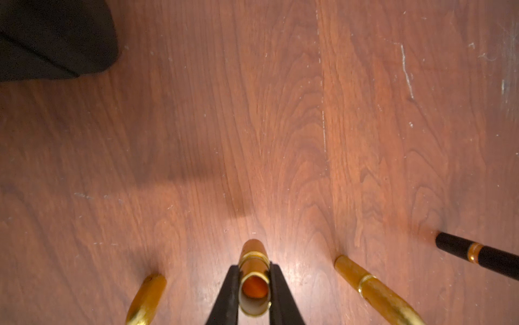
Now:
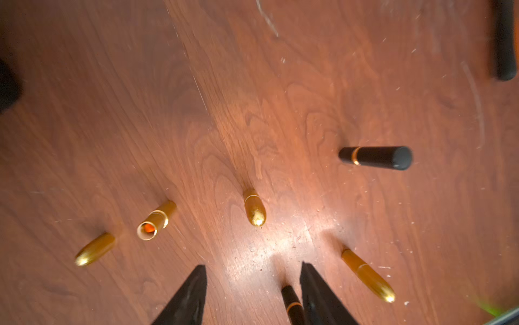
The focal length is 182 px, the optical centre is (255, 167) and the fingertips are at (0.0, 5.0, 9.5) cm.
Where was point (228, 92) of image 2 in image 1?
[352, 140]
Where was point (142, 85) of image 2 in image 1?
[265, 101]
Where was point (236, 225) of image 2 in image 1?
[318, 297]
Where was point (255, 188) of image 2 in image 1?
[348, 255]
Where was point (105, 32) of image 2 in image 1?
[244, 27]
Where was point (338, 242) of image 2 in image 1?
out of view
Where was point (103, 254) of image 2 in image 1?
[155, 313]
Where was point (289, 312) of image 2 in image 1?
out of view
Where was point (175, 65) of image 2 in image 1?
[308, 92]
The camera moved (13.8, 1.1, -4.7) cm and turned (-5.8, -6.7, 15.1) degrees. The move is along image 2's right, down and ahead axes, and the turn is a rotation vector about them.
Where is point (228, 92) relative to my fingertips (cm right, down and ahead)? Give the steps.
Match in image 1: (352, 140)
Lens distortion: small
Corrected for the turn = (352, 140) rotated by (5.8, 6.7, -15.1) degrees = (370, 88)
Shift in x = 370 - 228 = 142 px
Pixels from centre = 370 - 255 = 115 px
Depth = (focal length * move right - pixels from centre * move ahead) / shift = (182 * 13.8 - 115 * (-4.7)) / 142 = (2511.6 - (-540.5)) / 142 = 3052.1 / 142 = 21.5 cm
Right of the camera ~ -3.2 cm
Down from the camera ~ -8.2 cm
Offset = (right, down, depth) - fingertips = (-3.2, -8.2, 21.5) - (0.0, 5.0, 9.5) = (-3.2, -13.2, 12.0) cm
If I closed now, would that point be between the fingertips? no
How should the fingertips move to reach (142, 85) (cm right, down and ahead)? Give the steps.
Match in image 1: (265, 101)
Lens distortion: small
Corrected for the turn = (265, 101) rotated by (5.8, 6.7, -15.1) degrees = (266, 76)
Shift in x = 266 - 142 = 124 px
Pixels from centre = 266 - 255 = 11 px
Depth = (focal length * move right - pixels from centre * move ahead) / shift = (182 * 13.8 - 11 * (-4.7)) / 124 = (2511.6 - (-51.7)) / 124 = 2563.3 / 124 = 20.7 cm
Right of the camera ~ -13.0 cm
Down from the camera ~ -8.7 cm
Offset = (right, down, depth) - fingertips = (-13.0, -8.7, 20.7) - (0.0, 5.0, 9.5) = (-13.0, -13.7, 11.2) cm
If I closed now, would that point be between the fingertips? no
